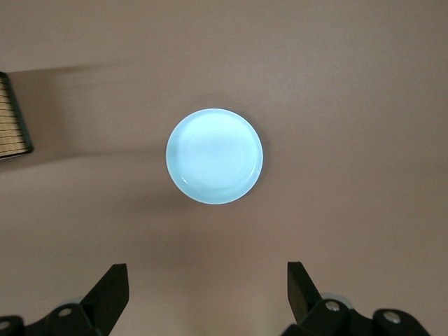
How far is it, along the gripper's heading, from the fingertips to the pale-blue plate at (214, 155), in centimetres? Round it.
37 centimetres

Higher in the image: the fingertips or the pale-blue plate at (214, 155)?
the pale-blue plate at (214, 155)

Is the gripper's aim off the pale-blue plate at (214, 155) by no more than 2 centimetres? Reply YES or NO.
NO

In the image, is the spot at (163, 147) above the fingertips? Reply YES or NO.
YES

